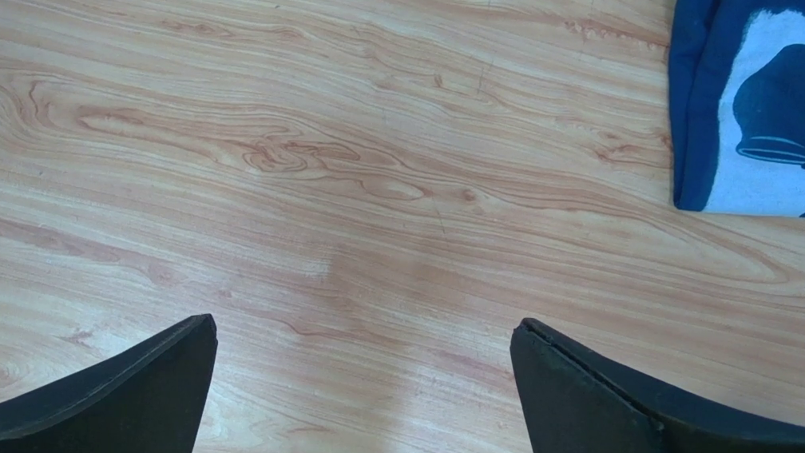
Which side of the fingers is the cloth at (775, 41) on, and how far over?
A) right: 10.3 inches
B) left: 10.3 inches
Answer:
A)
Tell me how much farther the gripper must advance to line up with the cloth at (775, 41).
A) 6.1 inches
B) 4.1 inches
C) 9.3 inches
Answer:
C)
